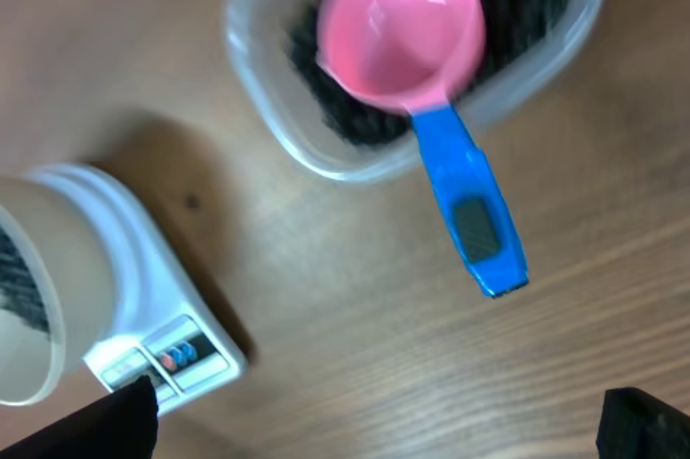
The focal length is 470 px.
Aiming the tool tip at the pink scoop without moving forward requires 0.6 centimetres to the right and 7.1 centimetres up.
The scale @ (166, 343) lies ahead of the gripper tips, along the gripper axis, by 23.7 centimetres.
Horizontally, the scale is offset from the gripper to the left.
In the gripper's forward direction, the gap from the tips to the pink scoop measures 17.7 centimetres.
